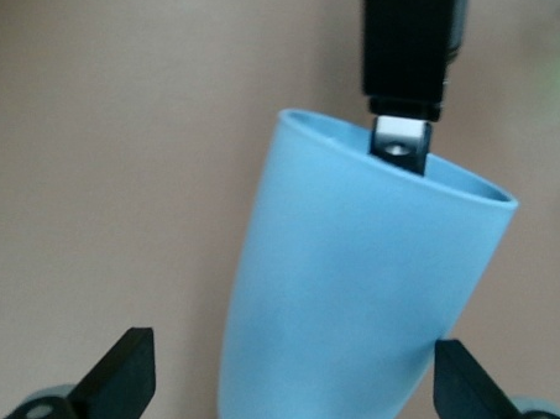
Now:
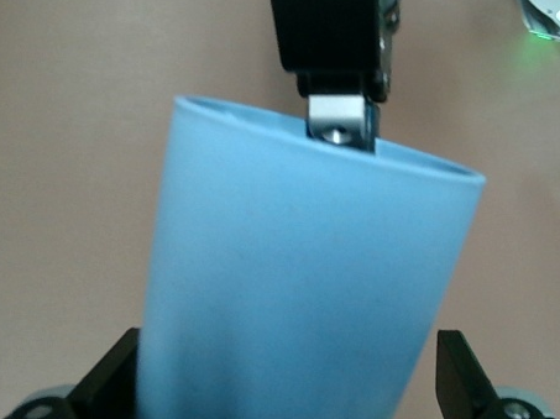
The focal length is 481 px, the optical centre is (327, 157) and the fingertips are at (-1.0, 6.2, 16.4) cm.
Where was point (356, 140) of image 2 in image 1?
[412, 154]
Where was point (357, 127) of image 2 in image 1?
[415, 144]
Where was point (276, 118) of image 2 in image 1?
[346, 128]
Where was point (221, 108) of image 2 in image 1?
[308, 120]
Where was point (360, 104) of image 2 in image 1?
[420, 126]
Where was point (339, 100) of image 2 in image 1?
[403, 122]
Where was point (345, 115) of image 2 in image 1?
[407, 134]
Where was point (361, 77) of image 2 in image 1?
[424, 105]
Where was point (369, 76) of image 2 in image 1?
[431, 105]
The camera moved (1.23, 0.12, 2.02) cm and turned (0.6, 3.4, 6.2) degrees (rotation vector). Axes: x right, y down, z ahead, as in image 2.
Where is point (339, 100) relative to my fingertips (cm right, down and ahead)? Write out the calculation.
Same point in image 1: (403, 122)
Lens distortion: small
Corrected for the turn = (403, 122) rotated by (-0.6, -3.4, -6.2) degrees = (370, 121)
Shift in x = 370 - 339 = 31 px
Pixels from centre = 370 - 327 = 43 px
Depth = (focal length * move right - pixels from centre * move ahead) / shift = (481 * 1.23 - 43 * 2.02) / 31 = (591.63 - 86.86) / 31 = 504.77 / 31 = 16.3 cm
Right of the camera = (x - centre x) * depth / focal length = (339 - 327) * 16.3 / 481 = 0.4 cm
Down from the camera = (y - centre y) * depth / focal length = (100 - 157) * 16.3 / 481 = -1.9 cm
Offset = (right, down, depth) - fingertips = (0.4, -1.9, 16.3) - (-1.0, 6.2, 16.4) = (1.4, -8.1, -0.1) cm
Would closing now pinch that exact spot? no
